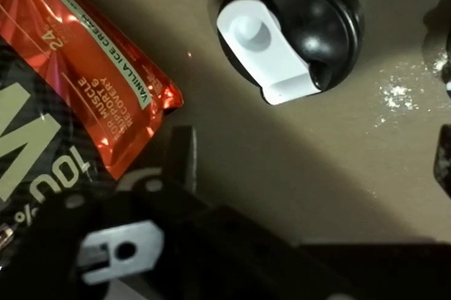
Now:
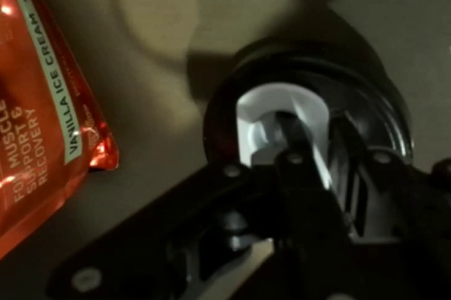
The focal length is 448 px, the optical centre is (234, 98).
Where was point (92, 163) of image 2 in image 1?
[165, 105]
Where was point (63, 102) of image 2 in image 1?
[125, 67]
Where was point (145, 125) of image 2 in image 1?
[189, 66]
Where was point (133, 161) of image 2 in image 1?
[193, 95]
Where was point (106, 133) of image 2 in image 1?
[168, 81]
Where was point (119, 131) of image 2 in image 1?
[176, 76]
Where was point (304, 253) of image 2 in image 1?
on the gripper
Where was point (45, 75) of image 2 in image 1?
[106, 53]
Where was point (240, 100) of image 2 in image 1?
[217, 26]
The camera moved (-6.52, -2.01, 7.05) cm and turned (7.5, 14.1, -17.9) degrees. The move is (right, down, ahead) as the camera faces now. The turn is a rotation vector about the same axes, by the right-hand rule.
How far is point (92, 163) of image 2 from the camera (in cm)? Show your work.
Same point in image 1: (165, 105)
Lens distortion: small
Without the rotation = (165, 105) rotated by (-7.5, -14.1, 17.9) degrees = (38, 125)
Disparity in x = 38 − 92 = -54 px
Pixels from centre = 38 − 234 = -196 px
Depth = (focal length × move right − pixels from centre × move ahead) / disparity = (448 × (-6.52) − (-196) × 7.05) / (-54) = (-2920.96 − (-1381.8)) / (-54) = -1539.16 / (-54) = 28.5 cm
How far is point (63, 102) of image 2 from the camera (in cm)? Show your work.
Same point in image 1: (125, 67)
Lens distortion: small
Without the rotation = (125, 67) rotated by (-7.5, -14.1, 17.9) degrees = (8, 72)
Disparity in x = 8 − 63 = -55 px
Pixels from centre = 8 − 234 = -226 px
Depth = (focal length × move right − pixels from centre × move ahead) / disparity = (448 × (-6.52) − (-226) × 7.05) / (-55) = (-2920.96 − (-1593.3)) / (-55) = -1327.66 / (-55) = 24.1 cm
